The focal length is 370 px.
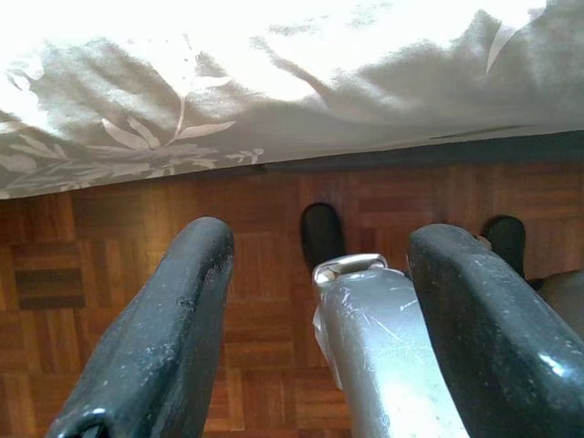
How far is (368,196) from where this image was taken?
25.90 inches

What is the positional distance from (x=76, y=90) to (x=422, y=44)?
8.43 inches

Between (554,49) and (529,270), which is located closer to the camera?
(554,49)

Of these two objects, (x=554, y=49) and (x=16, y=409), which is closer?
(x=554, y=49)

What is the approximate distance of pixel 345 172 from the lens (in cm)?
64.8

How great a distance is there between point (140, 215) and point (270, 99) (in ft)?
1.721

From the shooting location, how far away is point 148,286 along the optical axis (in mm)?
68

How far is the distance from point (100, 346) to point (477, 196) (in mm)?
694

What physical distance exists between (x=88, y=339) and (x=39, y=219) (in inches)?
9.80

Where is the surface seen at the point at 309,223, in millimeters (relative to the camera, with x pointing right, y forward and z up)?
(31, 648, -11)

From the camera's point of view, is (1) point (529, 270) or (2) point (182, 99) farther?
(1) point (529, 270)

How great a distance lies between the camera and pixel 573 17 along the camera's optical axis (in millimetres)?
196

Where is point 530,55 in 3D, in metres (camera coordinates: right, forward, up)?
(0.138, 0.209, 0.093)

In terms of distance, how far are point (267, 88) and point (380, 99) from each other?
72 mm

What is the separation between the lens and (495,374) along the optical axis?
0.062m

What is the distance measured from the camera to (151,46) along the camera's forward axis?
0.706 ft

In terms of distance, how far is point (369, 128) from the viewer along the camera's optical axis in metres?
0.267

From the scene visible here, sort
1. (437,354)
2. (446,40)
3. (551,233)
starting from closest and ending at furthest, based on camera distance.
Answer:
1. (437,354)
2. (446,40)
3. (551,233)

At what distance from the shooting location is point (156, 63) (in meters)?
0.220

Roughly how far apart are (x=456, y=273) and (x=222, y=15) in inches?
7.84

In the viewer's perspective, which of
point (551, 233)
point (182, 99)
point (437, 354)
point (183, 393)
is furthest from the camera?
point (551, 233)

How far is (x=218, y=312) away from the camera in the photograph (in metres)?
0.083

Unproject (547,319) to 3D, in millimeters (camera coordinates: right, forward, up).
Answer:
(42, 59, -17)
